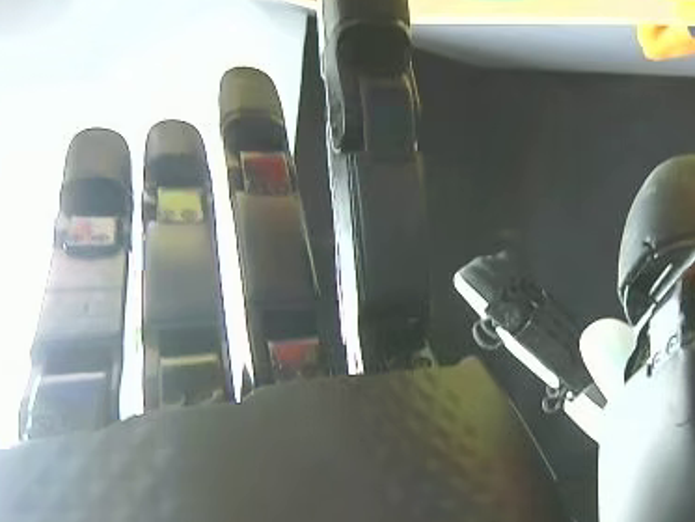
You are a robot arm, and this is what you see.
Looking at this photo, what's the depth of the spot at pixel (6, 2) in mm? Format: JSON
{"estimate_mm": 377}

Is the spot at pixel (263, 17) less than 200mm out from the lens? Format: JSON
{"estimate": false}

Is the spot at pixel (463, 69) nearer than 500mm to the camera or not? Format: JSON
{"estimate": false}

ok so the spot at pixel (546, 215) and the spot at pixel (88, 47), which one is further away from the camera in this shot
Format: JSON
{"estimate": "spot at pixel (546, 215)"}

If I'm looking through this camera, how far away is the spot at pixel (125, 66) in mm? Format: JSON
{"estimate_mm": 434}

